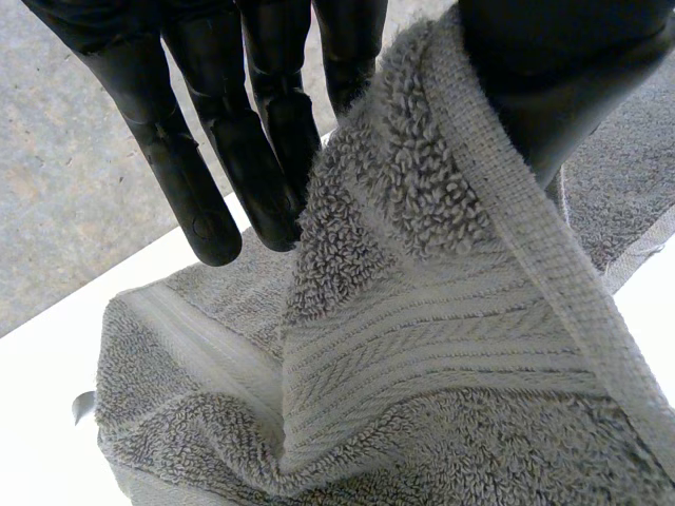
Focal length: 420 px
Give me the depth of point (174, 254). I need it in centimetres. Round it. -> About 55 cm.
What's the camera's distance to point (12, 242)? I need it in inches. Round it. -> 21 in.
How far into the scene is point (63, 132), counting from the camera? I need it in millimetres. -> 545 mm from the camera.
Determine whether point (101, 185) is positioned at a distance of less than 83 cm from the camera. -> yes
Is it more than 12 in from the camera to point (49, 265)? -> yes
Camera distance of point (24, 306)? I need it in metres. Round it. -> Roughly 0.56 m.
